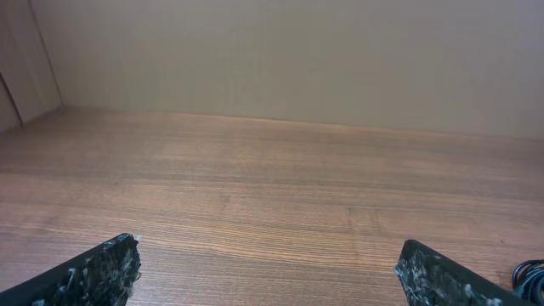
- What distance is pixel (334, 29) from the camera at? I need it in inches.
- 20.6 inches.
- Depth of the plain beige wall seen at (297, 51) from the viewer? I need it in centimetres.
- 55.0 centimetres.
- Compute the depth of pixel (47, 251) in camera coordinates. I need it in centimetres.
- 29.2 centimetres.
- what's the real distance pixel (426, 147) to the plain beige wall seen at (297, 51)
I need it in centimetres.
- 32.1 centimetres.
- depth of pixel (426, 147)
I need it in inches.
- 21.5 inches.
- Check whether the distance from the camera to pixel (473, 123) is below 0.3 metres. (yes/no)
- No.
